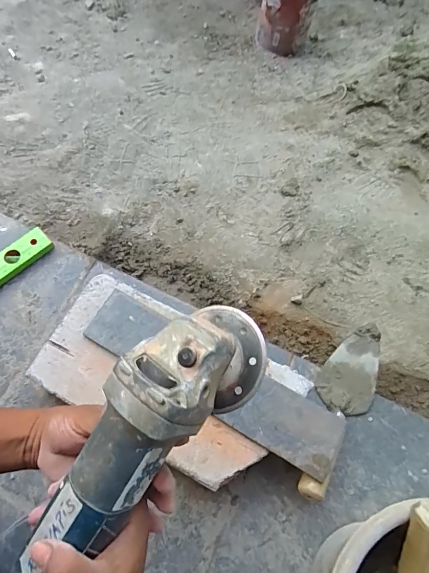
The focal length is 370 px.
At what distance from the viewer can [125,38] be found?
1145mm

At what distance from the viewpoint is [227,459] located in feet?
1.654

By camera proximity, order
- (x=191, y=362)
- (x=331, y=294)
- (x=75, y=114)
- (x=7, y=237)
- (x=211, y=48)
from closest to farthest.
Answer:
(x=191, y=362), (x=7, y=237), (x=331, y=294), (x=75, y=114), (x=211, y=48)

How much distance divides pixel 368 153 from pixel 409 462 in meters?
0.731

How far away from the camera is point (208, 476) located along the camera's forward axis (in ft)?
1.620

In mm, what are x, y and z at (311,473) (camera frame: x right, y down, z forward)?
(132, 257, 507)

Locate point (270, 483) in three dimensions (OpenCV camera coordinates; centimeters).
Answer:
(8.5, 30.5, 56.6)

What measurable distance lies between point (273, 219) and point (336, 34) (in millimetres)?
795

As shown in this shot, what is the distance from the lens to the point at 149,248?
81.0cm

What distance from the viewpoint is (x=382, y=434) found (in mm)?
620

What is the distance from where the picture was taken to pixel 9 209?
0.788 m

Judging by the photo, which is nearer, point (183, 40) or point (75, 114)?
point (75, 114)

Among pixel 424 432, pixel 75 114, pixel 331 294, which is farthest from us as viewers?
pixel 75 114

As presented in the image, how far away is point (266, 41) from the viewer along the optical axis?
1146mm

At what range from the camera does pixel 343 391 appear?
636 mm

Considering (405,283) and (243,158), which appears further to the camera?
(243,158)

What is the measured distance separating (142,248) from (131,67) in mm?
594

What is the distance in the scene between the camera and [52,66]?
1.033 meters

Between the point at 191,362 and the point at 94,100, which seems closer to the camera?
the point at 191,362

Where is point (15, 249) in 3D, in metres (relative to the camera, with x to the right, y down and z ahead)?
(-0.371, -0.068, 0.668)

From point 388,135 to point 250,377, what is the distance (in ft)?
3.067

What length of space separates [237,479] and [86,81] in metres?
1.017

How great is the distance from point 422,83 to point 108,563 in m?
1.202
